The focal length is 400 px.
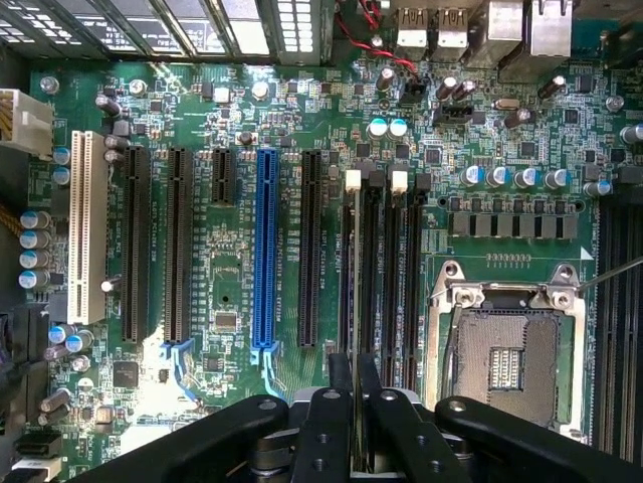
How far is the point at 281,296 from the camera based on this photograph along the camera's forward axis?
0.619ft

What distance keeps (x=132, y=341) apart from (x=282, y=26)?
0.150m

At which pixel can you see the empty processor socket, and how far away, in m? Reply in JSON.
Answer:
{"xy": [502, 352], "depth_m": 0.188}

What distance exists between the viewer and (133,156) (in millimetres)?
179

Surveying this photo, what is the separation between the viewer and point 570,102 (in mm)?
188

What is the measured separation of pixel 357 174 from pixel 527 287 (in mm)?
97

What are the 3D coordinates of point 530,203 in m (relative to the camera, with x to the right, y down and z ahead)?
(0.101, -0.020, 0.188)

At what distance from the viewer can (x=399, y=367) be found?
187 millimetres

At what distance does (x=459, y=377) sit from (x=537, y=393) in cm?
3.9

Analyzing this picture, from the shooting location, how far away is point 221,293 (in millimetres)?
189

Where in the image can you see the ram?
[359, 303]

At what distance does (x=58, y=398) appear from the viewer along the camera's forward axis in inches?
7.19

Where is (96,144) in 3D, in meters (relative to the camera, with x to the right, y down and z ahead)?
(-0.100, -0.045, 0.175)

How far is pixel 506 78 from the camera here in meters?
0.186

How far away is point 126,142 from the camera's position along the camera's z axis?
18.4cm

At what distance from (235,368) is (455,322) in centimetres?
10.7
